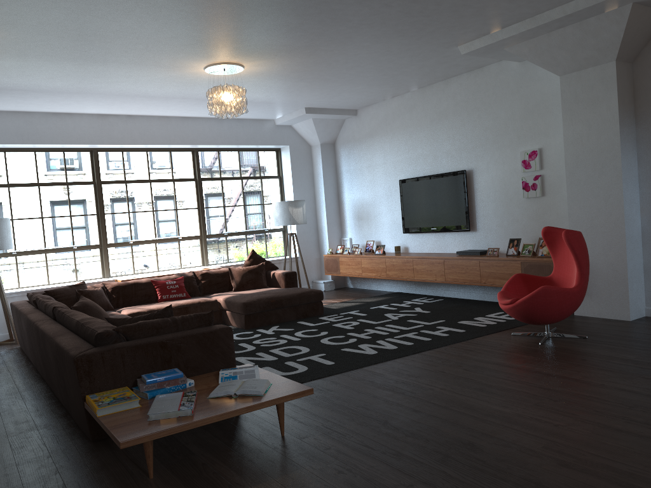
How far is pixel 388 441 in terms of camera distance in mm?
3113

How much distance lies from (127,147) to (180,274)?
2261 millimetres

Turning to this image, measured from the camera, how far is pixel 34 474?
10.0ft

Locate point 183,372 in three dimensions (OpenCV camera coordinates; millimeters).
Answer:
(-946, 857, 3752)

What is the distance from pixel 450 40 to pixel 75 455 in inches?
199

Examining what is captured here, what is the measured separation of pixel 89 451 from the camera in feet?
10.9

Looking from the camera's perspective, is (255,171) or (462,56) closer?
(462,56)

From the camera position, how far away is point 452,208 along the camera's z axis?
25.1 ft

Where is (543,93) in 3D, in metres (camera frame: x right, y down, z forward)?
(2.49, -1.72, 6.45)

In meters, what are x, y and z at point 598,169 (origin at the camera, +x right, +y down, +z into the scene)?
(2.75, -0.75, 5.68)

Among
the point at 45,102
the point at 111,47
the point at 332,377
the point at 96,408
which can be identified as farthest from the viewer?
the point at 45,102

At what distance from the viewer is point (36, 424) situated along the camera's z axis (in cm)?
388

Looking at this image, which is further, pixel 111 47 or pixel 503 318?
pixel 503 318

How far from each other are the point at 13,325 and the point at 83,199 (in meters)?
2.08

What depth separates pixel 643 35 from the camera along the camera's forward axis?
534cm

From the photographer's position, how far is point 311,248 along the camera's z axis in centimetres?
1000

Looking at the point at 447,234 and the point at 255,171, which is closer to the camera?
the point at 447,234

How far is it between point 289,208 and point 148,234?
223cm

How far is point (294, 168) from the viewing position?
9818 mm

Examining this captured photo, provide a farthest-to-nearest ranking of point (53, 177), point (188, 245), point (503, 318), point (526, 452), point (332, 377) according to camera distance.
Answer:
1. point (188, 245)
2. point (53, 177)
3. point (503, 318)
4. point (332, 377)
5. point (526, 452)

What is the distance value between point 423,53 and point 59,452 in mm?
5193

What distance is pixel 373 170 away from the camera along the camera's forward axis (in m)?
9.10

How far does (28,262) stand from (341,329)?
4655mm
